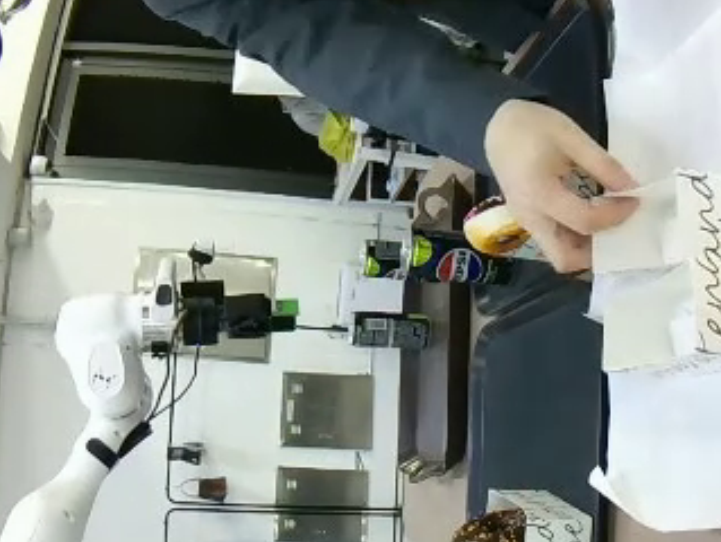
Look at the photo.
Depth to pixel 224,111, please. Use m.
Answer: ~4.29 meters
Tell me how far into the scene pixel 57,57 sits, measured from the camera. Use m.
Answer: ~4.19 meters
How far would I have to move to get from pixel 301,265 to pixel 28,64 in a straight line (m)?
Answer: ~1.76 meters
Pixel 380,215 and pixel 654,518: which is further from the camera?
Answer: pixel 380,215
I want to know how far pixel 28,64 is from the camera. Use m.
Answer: ~3.86 meters
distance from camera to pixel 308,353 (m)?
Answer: ~3.80 meters
